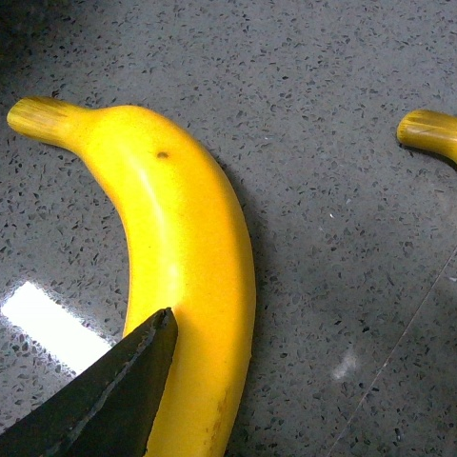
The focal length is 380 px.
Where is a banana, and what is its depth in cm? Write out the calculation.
Location: (172, 195)
Edges: (100, 108), (233, 424)
Span in the image = √((233 − 100)² + (424 − 108)²) = 343 px
Real span ≈ 11.7 cm
Depth = focal length × real span ÷ span in the image = 380 × 11.7 ÷ 343 = 13.0 cm
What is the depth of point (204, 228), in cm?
12.0
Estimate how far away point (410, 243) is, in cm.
16.2
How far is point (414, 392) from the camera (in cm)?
14.4
